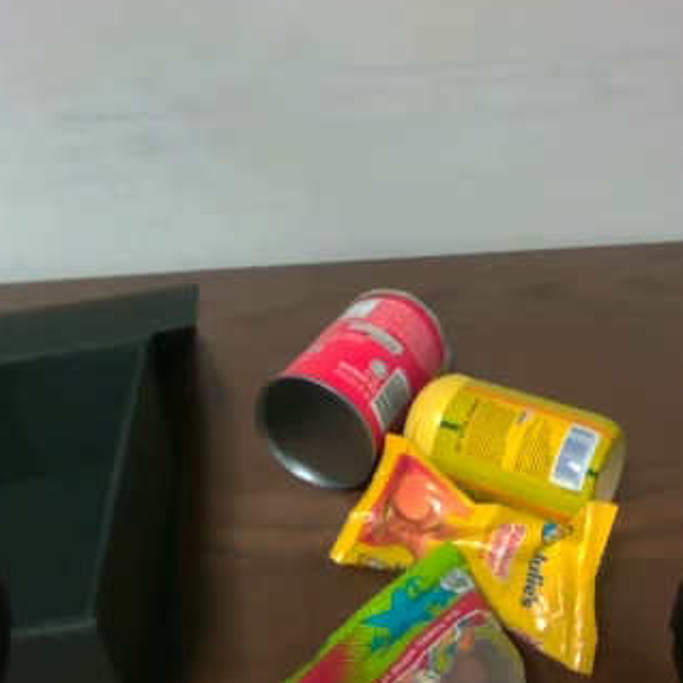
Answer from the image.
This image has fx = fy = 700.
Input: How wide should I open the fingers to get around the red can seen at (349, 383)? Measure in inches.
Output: 2.4 inches
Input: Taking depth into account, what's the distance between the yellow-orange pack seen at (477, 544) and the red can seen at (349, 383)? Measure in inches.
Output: 3.9 inches
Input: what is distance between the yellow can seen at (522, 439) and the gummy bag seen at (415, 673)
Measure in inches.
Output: 4.5 inches
